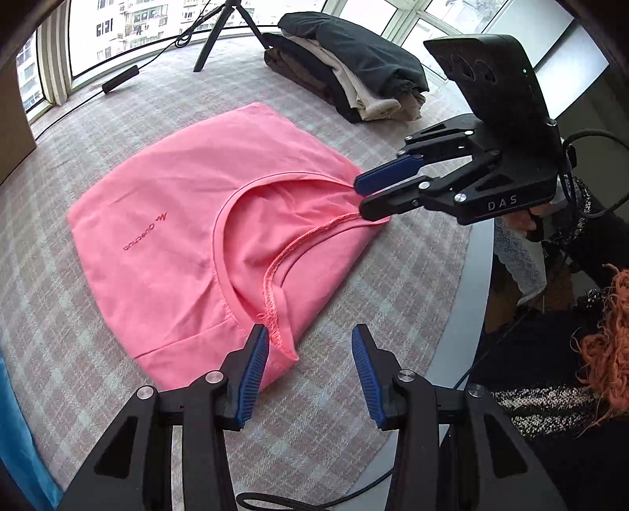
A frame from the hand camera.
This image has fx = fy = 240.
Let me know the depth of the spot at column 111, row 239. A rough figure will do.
16 centimetres.
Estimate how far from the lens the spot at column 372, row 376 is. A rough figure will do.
8 centimetres.
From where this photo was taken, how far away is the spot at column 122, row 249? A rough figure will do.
16 centimetres.
